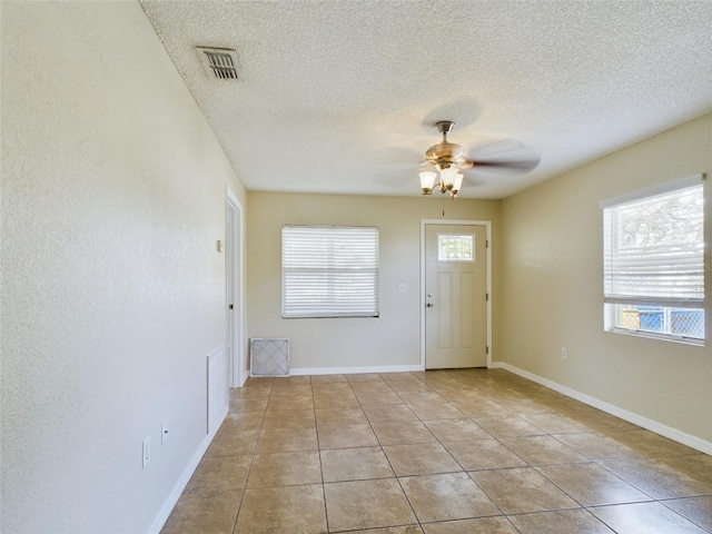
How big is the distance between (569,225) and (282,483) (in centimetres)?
370

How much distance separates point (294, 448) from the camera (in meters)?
2.71

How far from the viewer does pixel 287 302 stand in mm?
4844

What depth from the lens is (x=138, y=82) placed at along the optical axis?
5.17ft

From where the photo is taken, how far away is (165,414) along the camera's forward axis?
1.89m

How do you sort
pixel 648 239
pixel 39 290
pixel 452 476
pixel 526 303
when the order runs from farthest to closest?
pixel 526 303 → pixel 648 239 → pixel 452 476 → pixel 39 290

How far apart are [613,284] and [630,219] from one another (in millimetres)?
600

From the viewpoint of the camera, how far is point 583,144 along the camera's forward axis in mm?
3127

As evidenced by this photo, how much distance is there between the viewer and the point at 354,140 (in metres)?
3.06

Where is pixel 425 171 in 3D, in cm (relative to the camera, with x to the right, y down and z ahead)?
(53, -73, 279)

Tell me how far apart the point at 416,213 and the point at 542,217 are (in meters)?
1.59

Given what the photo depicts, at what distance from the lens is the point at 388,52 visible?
188 cm

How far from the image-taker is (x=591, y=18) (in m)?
1.63

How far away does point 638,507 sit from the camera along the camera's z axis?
200 cm

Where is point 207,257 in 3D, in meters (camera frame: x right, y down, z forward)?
(-1.09, -0.07, 2.67)

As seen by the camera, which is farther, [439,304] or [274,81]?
[439,304]

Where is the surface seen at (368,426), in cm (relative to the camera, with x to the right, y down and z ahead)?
(11, 137, 313)

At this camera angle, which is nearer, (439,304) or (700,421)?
(700,421)

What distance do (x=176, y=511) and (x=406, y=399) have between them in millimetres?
2400

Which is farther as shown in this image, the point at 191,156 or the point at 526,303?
the point at 526,303

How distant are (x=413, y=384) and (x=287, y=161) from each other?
9.66 feet

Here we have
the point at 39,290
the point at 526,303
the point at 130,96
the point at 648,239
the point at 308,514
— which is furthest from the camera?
the point at 526,303

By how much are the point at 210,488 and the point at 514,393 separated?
127 inches
